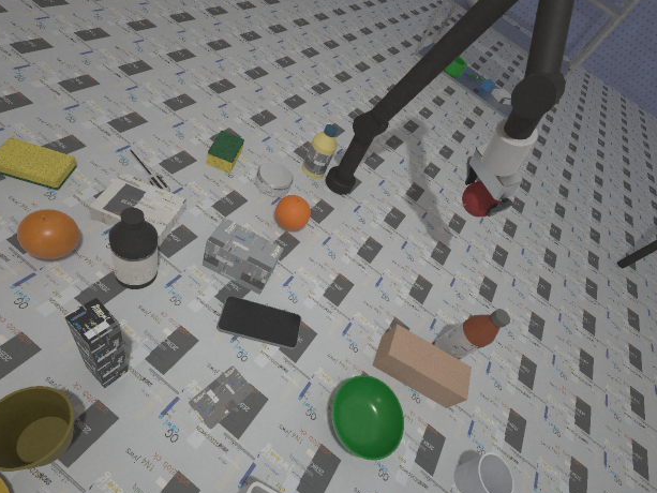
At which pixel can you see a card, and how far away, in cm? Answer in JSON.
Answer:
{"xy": [221, 397], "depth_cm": 57.9}

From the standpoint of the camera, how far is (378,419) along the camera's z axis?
2.108 ft

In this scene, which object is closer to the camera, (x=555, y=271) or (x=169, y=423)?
(x=169, y=423)

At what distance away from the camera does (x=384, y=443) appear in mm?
610

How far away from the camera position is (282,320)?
0.682 meters

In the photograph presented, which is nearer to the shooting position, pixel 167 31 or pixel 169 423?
pixel 169 423

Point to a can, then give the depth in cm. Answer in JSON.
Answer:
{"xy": [273, 179], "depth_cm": 84.6}

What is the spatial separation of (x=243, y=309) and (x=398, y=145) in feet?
2.554

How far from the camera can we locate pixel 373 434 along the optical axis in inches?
24.65

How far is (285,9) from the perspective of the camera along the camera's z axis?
1.461m

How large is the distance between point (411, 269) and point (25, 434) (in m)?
0.742

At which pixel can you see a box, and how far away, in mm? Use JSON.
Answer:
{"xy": [422, 367], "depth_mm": 666}

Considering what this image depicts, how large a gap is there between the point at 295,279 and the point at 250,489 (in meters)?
0.380

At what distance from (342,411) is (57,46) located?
1.048 metres

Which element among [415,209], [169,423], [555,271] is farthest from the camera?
[555,271]

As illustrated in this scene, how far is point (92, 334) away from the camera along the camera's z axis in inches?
15.91

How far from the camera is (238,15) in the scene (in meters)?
1.295

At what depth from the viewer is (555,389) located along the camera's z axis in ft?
2.745

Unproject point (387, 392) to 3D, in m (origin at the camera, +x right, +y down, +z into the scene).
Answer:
(0.103, 0.257, 0.646)

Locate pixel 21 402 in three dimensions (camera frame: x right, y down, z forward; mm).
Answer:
(-364, 185, 439)
